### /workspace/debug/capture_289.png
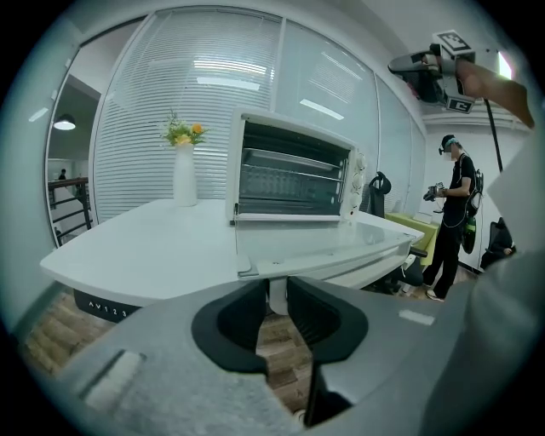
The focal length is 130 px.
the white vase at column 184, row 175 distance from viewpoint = 40.7 cm
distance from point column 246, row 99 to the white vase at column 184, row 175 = 53.6 cm
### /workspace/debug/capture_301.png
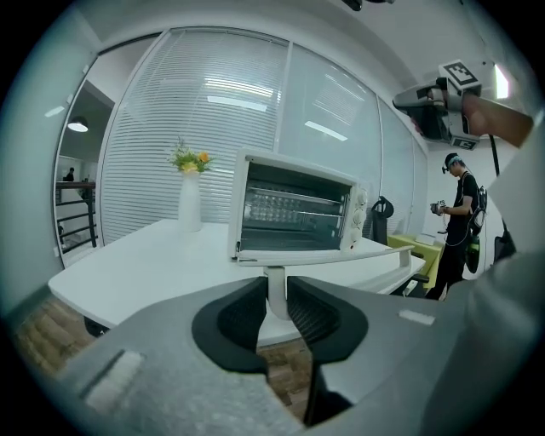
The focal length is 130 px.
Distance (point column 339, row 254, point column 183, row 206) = 58.5 cm
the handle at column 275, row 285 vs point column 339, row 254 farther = point column 339, row 254
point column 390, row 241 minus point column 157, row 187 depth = 58.5 cm
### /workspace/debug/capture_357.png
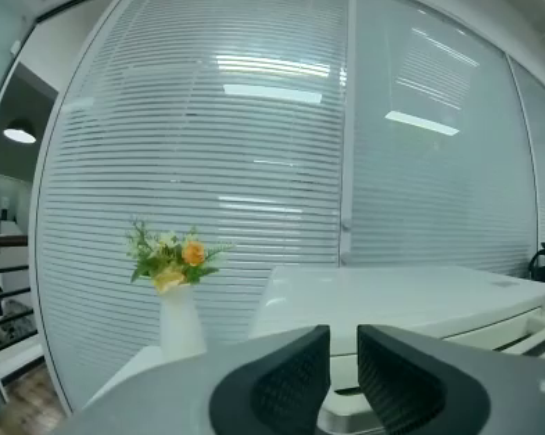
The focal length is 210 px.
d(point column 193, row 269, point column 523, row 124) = 156.3 cm
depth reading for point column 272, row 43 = 62.7 cm
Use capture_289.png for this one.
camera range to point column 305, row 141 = 30.8 cm
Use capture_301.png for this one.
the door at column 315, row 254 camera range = 35.7 cm
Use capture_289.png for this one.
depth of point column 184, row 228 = 26.1 cm
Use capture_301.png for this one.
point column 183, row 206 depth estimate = 43.5 cm
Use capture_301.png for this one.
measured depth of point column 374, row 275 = 28.5 cm
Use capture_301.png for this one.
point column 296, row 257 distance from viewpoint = 32.6 cm
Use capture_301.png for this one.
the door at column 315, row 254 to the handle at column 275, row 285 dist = 28.6 cm
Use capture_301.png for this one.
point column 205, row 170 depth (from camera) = 46.3 cm
